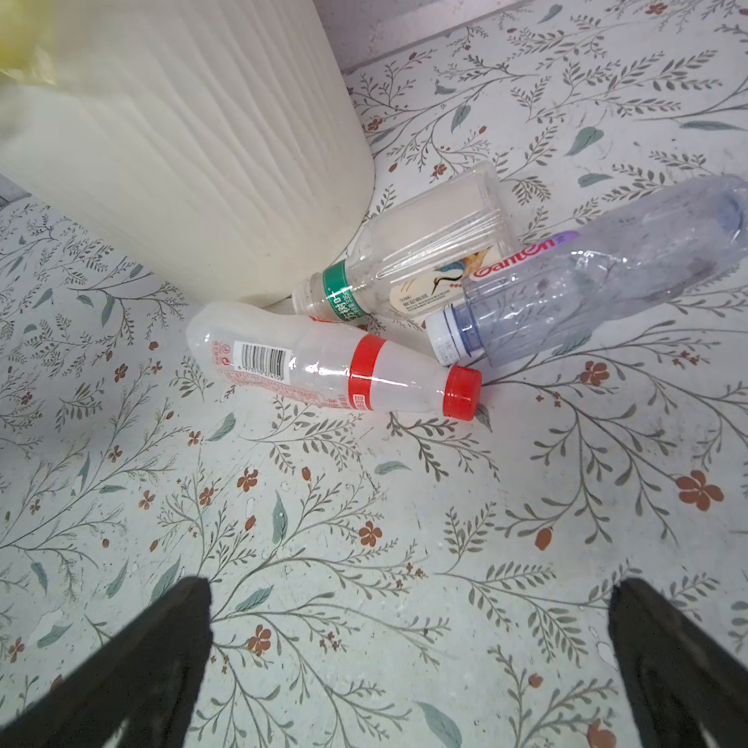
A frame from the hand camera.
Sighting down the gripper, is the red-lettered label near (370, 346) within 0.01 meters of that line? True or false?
False
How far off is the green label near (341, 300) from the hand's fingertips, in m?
Approx. 0.224 meters
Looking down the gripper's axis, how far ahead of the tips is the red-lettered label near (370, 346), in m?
Approx. 0.174 meters
